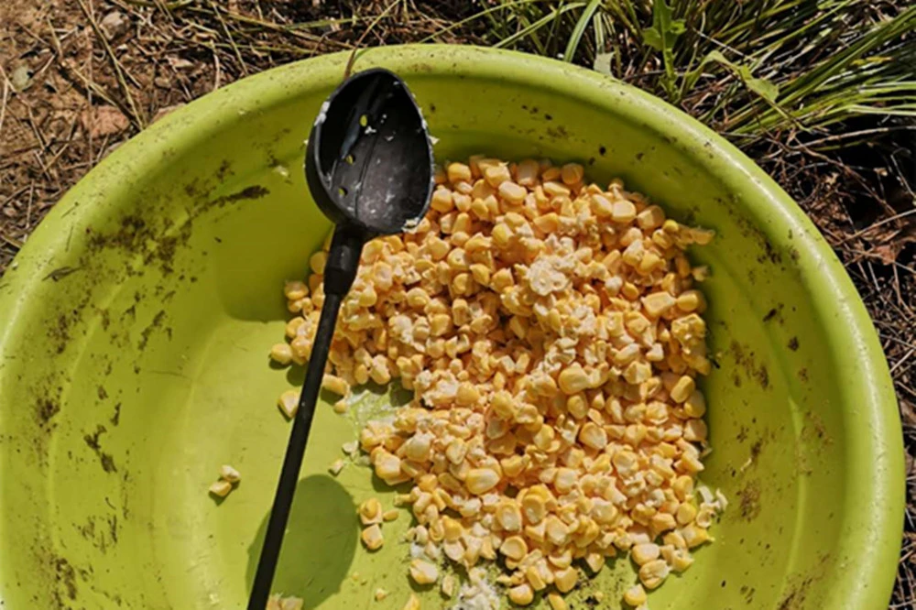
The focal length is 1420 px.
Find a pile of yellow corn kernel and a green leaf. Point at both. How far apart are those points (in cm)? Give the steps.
Pile of yellow corn kernel: pixel (531, 376), depth ≈ 74.5 cm
Green leaf: pixel (744, 75), depth ≈ 78.9 cm
Difference across the image ≈ 20.5 cm
Depth difference = 78.9 - 74.5 = 4.4 cm
Distance = √(difference across the image² + depth difference²) = √(20.5² + 4.4²) = 21.0 cm
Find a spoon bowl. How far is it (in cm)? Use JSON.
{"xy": [371, 156], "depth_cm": 73.0}
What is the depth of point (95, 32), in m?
0.916
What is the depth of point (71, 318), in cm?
72.8
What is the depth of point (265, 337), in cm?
81.4
